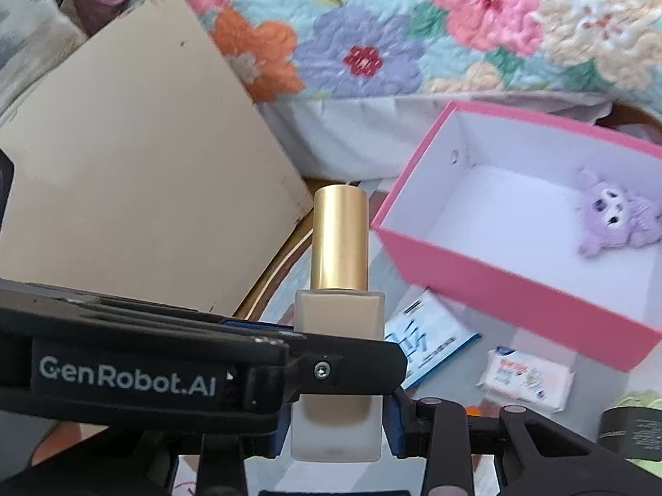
[request] Is the gold cap near (340, 207) too big across to fit between gripper fingers set to 10 millimetres?
(A) Yes
(B) No
[reply] A
[request] To get to the pink box near (481, 223) in this view, which way must the beige board near (154, 186) slide, left or right?
(A) left
(B) right
[reply] B
[request] If the robot picked up the gold cap near (340, 207), which horizontal direction would it need to carry it to reach the beige board near (154, 186)?
(A) right
(B) left
[reply] B
[request] Relative to the purple plush toy, which way is the pink box near (481, 223) in the photo: right or left?
(A) right
(B) left
[reply] B
[request] The purple plush toy is where the gold cap near (340, 207) needs to go. Does it have to move closer to the camera or farther from the camera?
(A) closer
(B) farther
[reply] B
[request] Does sliding the gold cap near (340, 207) across to the beige board near (154, 186) bring it closer to the camera or take it farther from the camera?
(A) farther
(B) closer
[reply] A
[request] The pink box near (481, 223) is staying where it is; to get the gold cap near (340, 207) there, must it go farther from the camera or closer to it?
(A) closer
(B) farther
[reply] B
